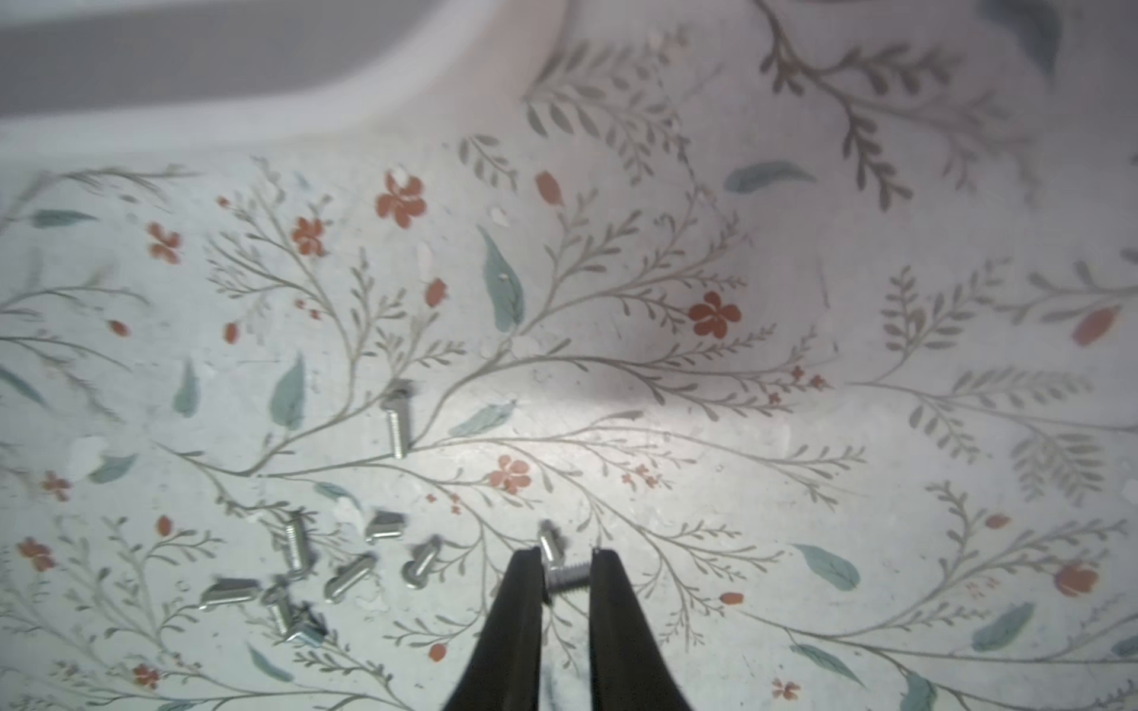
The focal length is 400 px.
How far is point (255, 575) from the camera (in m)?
0.18
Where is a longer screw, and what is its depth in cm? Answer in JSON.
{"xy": [298, 556], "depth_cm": 16.5}
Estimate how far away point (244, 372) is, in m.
0.15
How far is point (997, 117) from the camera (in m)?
0.10
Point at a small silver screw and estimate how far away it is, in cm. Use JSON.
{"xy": [416, 569], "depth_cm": 15.6}
